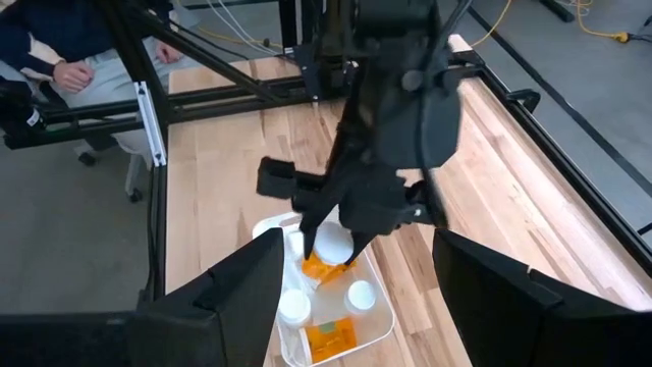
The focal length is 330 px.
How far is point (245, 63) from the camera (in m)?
0.82
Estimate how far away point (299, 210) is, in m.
0.32
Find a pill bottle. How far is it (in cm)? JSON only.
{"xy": [331, 335], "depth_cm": 42.6}
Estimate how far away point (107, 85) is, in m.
1.04
